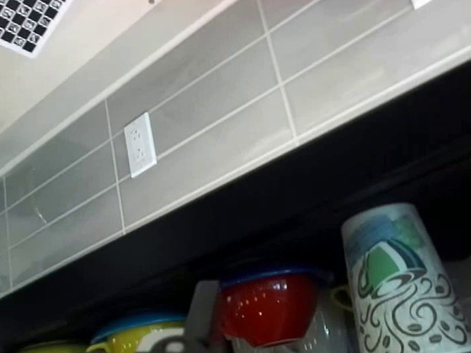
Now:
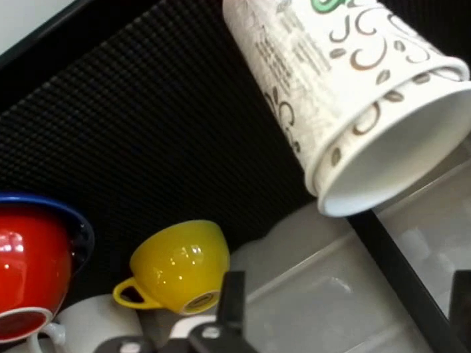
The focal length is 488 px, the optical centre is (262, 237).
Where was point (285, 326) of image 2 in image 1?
hidden
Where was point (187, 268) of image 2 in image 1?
hidden
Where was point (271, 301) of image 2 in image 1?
hidden
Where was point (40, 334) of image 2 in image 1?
hidden
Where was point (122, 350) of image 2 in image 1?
on the gripper
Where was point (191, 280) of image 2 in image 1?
hidden
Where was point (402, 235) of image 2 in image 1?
out of view
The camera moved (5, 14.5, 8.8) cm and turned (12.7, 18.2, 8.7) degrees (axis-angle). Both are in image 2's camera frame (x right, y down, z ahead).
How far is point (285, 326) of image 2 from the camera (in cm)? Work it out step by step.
Match in image 1: hidden, so can't triangulate
Depth ≈ 51.1 cm
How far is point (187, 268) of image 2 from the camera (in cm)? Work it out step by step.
Match in image 1: hidden, so can't triangulate
Depth ≈ 44.2 cm
